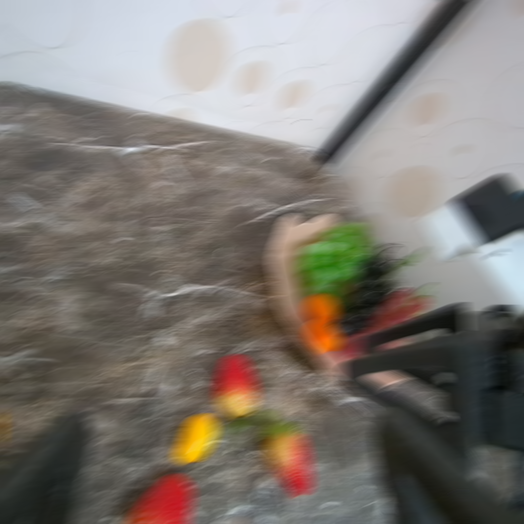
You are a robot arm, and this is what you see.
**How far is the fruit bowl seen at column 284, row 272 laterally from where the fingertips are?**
right by 8.3 cm

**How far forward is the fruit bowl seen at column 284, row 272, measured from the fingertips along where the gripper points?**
31.4 cm

